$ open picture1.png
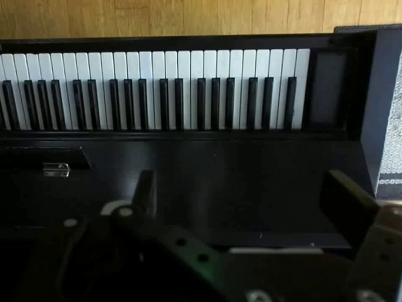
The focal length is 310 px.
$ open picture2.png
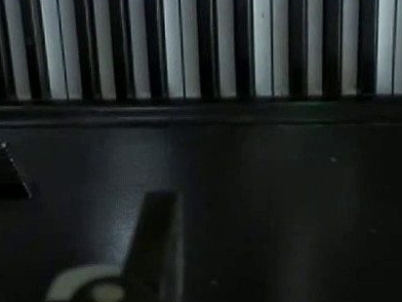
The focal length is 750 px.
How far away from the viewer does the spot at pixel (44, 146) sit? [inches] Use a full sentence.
By my estimate, the spot at pixel (44, 146) is 21.8 inches from the camera.
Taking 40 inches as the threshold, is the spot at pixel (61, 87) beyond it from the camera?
No
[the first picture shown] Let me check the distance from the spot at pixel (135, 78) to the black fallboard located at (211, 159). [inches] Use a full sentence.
The actual distance between the spot at pixel (135, 78) and the black fallboard located at (211, 159) is close to 8.3 inches.
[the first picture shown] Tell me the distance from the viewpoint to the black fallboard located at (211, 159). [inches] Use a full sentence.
Seen from the camera, the black fallboard located at (211, 159) lies at a depth of 20.3 inches.
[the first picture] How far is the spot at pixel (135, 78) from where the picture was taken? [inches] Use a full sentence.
Relative to the camera, the spot at pixel (135, 78) sits at a depth of 22.3 inches.
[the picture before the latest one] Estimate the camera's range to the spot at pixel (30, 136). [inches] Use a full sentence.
Measured from the camera, the spot at pixel (30, 136) is 22.9 inches away.
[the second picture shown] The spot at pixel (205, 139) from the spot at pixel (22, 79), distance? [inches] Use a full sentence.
The real-world distance between the spot at pixel (205, 139) and the spot at pixel (22, 79) is approximately 6.8 inches.
